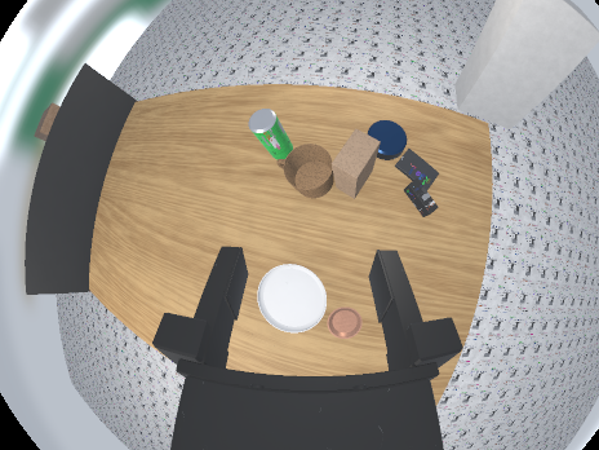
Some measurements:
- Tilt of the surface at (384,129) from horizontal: 0°
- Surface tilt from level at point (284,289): 0°
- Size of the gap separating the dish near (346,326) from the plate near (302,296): 1.1 cm
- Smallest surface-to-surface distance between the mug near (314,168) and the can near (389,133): 9.2 cm
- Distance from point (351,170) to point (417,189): 15.7 cm
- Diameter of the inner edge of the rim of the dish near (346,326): 6.4 cm
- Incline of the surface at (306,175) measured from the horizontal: 0°
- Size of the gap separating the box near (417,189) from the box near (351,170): 7.6 cm
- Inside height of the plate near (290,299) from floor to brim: 0.9 cm
